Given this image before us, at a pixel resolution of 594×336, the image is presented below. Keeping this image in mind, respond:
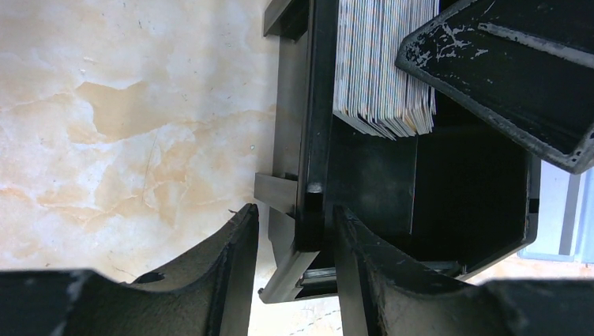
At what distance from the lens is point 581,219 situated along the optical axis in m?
0.292

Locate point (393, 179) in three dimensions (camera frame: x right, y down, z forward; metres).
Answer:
(0.063, 0.007, 0.224)

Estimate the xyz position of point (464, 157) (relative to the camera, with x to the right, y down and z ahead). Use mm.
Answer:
(94, -6, 192)

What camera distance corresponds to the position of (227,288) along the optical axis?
79mm

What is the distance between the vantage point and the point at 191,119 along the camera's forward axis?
18.1cm

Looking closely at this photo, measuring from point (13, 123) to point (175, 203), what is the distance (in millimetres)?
81

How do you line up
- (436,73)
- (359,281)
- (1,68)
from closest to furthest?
1. (359,281)
2. (436,73)
3. (1,68)

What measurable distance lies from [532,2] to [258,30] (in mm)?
133

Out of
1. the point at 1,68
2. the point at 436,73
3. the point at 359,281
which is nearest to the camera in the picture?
the point at 359,281

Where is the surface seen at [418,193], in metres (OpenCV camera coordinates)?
(0.080, 0.017, 0.226)

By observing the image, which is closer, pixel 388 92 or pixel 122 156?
pixel 388 92

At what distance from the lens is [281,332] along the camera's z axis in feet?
0.662

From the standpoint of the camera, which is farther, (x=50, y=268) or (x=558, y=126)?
(x=50, y=268)

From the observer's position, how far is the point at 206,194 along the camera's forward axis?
0.606 feet

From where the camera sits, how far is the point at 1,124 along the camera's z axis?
15.2 centimetres

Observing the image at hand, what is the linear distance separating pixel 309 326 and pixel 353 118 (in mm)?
134

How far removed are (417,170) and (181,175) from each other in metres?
0.149

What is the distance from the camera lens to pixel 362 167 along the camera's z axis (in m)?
0.215

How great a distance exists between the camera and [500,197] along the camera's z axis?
17.1cm

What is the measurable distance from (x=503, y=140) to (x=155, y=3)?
19.0cm

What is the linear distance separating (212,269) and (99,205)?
11.9 cm

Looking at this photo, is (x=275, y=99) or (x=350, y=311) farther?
(x=275, y=99)

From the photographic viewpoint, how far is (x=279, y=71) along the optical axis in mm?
194
